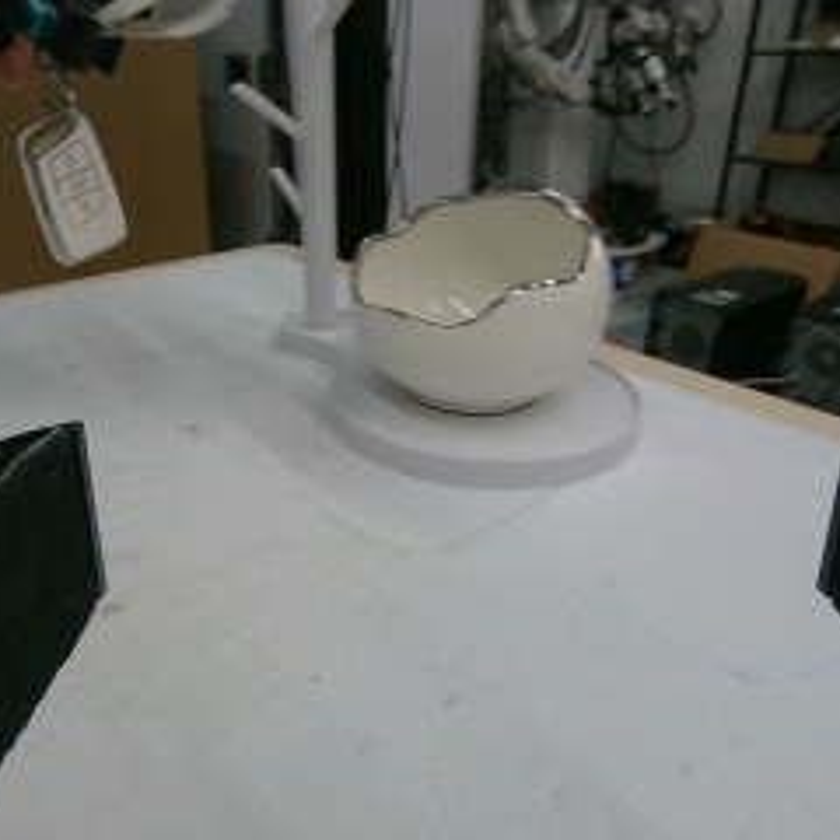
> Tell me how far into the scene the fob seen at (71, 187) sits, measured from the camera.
Somewhere near 33.5 cm.
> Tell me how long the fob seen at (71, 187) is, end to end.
I'd put the fob seen at (71, 187) at 5.9 cm.
